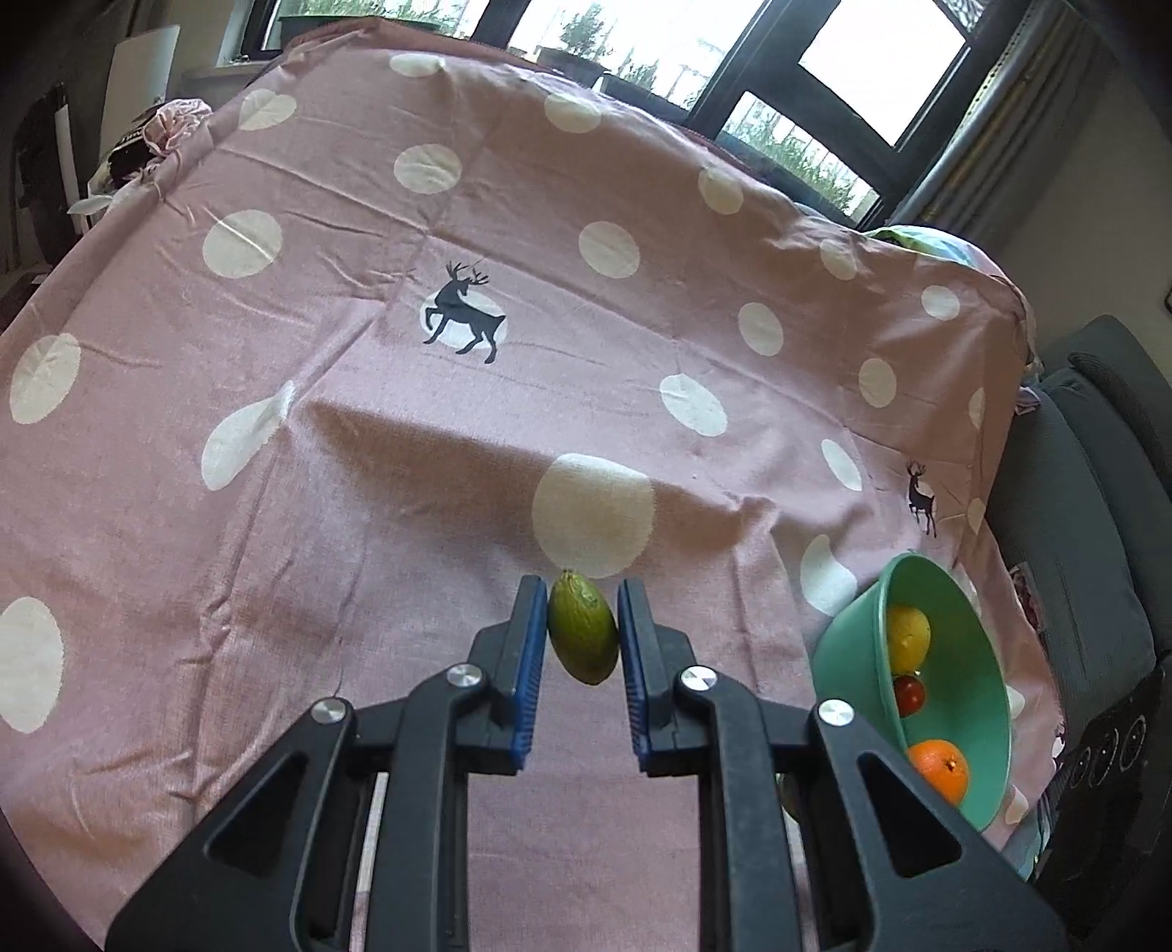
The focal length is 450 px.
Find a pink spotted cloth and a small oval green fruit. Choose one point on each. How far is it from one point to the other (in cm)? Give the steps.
Pink spotted cloth: pixel (367, 439), depth ≈ 19.5 cm
Small oval green fruit: pixel (581, 634), depth ≈ 11.3 cm
Difference across the image ≈ 11.9 cm
Depth difference = 19.5 − 11.3 = 8.2 cm
Total distance = √(difference across the image² + depth difference²) = √(11.9² + 8.2²) = 14.5 cm
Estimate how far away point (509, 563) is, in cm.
21.2
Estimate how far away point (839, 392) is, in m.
0.50
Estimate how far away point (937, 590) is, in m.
0.26
